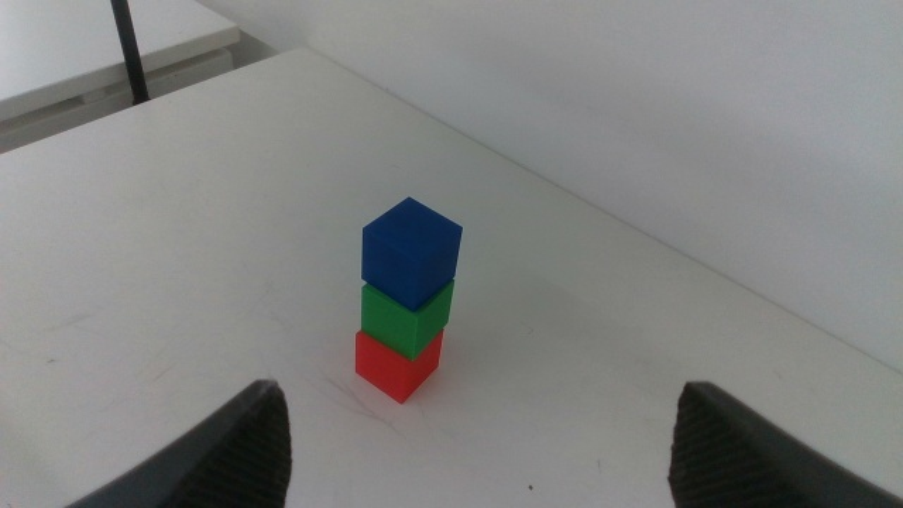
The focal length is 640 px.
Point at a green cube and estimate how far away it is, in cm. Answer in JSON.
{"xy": [402, 329], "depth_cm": 44.9}
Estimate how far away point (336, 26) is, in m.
0.860
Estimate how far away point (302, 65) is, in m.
0.887
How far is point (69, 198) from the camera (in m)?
0.635
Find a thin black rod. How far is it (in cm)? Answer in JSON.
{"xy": [138, 82], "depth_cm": 83.4}
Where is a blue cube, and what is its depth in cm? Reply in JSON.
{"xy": [412, 239], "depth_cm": 41.7}
